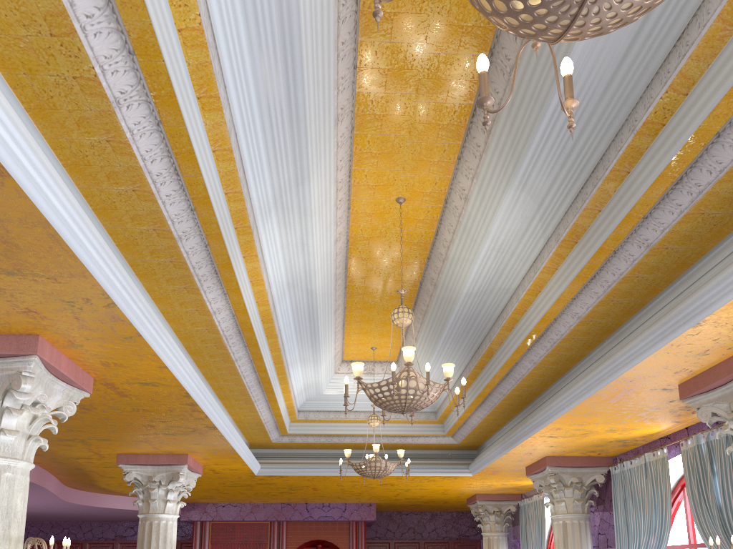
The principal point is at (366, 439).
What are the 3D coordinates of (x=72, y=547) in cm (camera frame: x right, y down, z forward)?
(-839, 309, 1750)

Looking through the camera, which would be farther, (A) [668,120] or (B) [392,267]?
(B) [392,267]

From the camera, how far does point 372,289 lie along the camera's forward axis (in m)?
7.62

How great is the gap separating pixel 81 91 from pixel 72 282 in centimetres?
112

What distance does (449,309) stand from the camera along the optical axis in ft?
23.4

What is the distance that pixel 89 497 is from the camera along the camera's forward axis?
13.5m

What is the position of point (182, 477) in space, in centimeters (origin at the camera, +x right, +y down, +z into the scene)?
(-276, 57, 922)

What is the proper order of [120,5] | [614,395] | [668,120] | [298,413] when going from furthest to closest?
[298,413] > [614,395] > [668,120] > [120,5]

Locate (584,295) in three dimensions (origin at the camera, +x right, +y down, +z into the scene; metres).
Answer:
(1.90, -1.25, 5.33)

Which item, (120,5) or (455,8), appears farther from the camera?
(455,8)

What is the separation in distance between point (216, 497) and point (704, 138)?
12.9 metres

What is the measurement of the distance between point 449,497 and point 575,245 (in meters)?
10.2

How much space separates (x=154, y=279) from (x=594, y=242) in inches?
135

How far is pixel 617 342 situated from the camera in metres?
5.88

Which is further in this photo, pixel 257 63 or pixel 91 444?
pixel 91 444

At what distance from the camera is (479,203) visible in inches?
208

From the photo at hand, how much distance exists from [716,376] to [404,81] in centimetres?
350

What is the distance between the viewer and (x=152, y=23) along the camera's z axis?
2712 mm

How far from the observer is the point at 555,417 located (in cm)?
713

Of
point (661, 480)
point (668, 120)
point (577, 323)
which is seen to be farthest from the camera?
point (661, 480)

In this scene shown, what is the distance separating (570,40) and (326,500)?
14026 mm

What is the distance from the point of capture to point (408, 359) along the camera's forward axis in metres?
4.99

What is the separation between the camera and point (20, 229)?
10.3 ft
